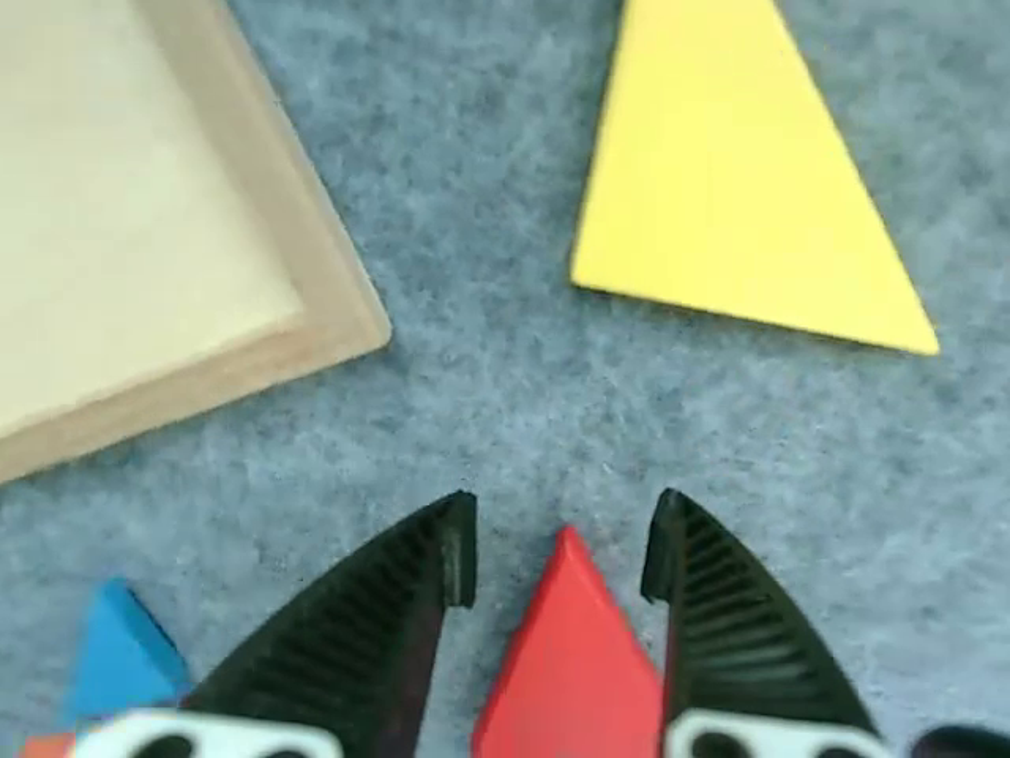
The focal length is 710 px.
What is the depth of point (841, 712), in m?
0.078
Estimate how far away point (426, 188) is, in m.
0.126
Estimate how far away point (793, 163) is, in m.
0.113
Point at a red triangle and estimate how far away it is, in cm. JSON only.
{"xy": [576, 687], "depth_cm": 15.6}
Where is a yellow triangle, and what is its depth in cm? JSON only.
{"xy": [728, 206], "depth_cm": 11.6}
